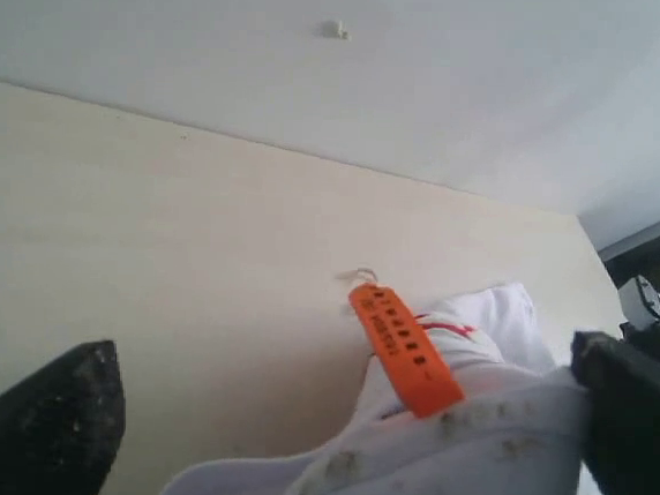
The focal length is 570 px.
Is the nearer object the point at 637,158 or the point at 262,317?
the point at 262,317

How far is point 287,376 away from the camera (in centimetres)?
37.5

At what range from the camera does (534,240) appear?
86.7 centimetres

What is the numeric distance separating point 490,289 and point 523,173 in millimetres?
181

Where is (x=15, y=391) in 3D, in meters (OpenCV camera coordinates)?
(-0.051, 0.023, 0.095)

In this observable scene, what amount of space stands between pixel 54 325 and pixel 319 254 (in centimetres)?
22.2

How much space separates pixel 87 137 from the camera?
352mm

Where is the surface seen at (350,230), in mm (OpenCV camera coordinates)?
(18, -16, 513)

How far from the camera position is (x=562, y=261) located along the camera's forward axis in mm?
912

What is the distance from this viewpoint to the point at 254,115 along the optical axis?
44.3cm

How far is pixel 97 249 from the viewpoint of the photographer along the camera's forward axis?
32.0 centimetres

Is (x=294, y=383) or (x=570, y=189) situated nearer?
(x=294, y=383)

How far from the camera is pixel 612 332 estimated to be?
35.83 inches

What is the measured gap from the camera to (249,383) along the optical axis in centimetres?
35.1

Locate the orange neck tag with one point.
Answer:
(407, 353)

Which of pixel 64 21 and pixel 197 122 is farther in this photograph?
pixel 197 122

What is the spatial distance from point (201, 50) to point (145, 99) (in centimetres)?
5.7

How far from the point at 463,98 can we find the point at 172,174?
0.28 meters
